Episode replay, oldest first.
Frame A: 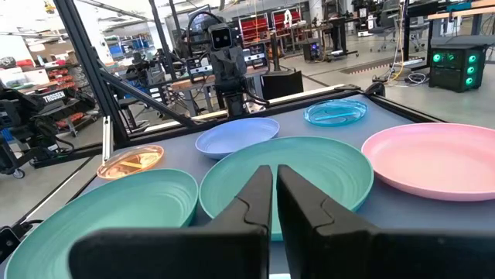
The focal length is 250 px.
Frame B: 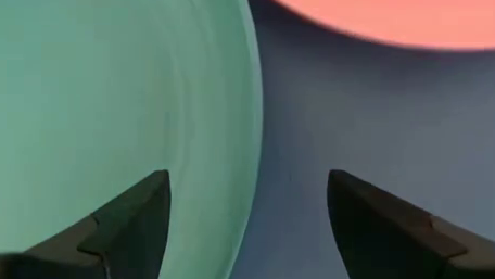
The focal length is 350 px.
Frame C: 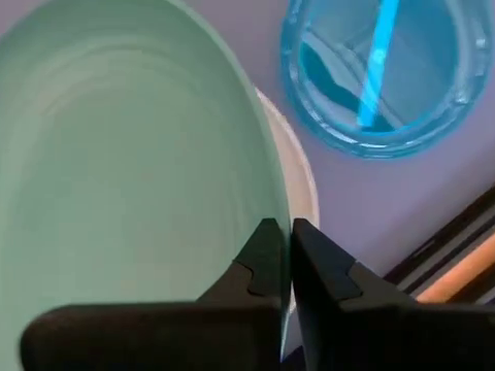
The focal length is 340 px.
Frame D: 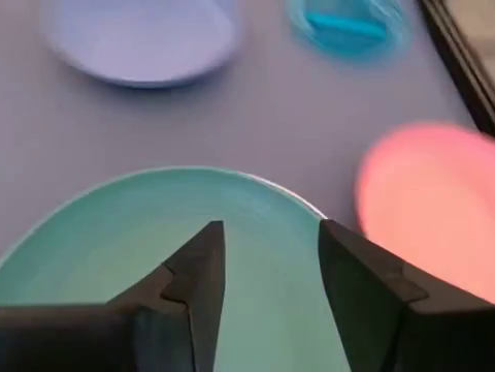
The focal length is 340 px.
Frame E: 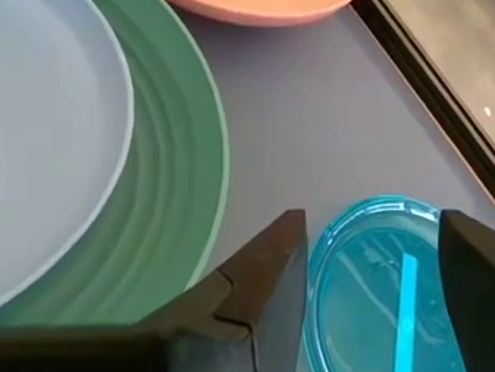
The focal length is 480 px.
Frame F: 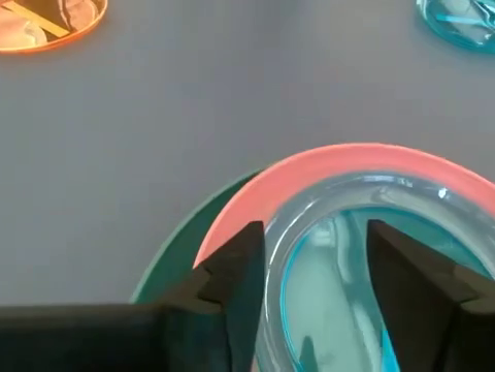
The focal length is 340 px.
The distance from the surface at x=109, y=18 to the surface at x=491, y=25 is 0.4 m.
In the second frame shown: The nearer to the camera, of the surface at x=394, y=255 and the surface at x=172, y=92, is the surface at x=394, y=255.
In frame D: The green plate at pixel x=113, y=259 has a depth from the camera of 0.2 m.
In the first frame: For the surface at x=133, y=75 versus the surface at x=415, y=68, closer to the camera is the surface at x=133, y=75.
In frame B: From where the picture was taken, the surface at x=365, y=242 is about 0.1 m away.
